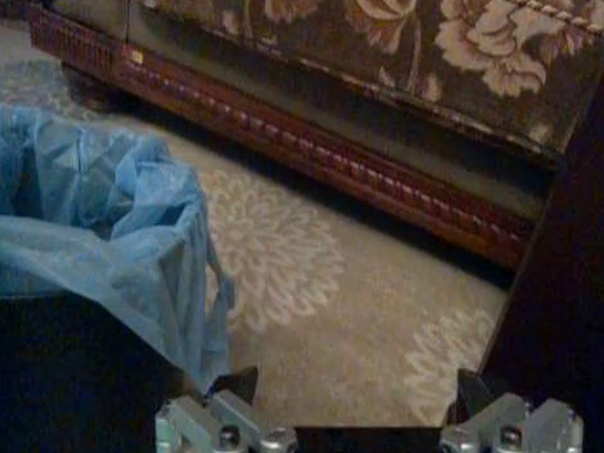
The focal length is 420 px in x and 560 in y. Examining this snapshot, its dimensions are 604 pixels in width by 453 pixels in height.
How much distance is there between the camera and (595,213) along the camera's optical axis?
0.428 m

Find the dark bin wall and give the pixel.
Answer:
(32, 403)

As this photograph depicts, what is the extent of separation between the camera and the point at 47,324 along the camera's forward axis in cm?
28.6

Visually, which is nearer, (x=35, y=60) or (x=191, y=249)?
(x=191, y=249)

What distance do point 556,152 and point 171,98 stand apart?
81.5 cm

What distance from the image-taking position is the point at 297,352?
2.217 feet

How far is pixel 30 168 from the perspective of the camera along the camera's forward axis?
403mm

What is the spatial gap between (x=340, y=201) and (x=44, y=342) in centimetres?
81.7

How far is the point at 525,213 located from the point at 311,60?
0.482m

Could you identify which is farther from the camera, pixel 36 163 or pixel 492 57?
pixel 492 57

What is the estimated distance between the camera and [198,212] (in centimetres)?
36.6

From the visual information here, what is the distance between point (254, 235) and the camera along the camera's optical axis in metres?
0.880

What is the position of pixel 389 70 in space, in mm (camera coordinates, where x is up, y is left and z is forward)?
(206, -155, 736)

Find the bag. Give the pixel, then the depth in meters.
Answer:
[84,203], 0.413 meters

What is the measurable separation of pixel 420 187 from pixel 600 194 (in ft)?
1.469

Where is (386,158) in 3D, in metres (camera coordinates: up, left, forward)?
(0.108, -0.181, 0.883)

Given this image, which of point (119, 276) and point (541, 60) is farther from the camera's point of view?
point (541, 60)

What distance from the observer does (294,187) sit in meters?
1.060

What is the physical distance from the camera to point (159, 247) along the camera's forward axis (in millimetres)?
325
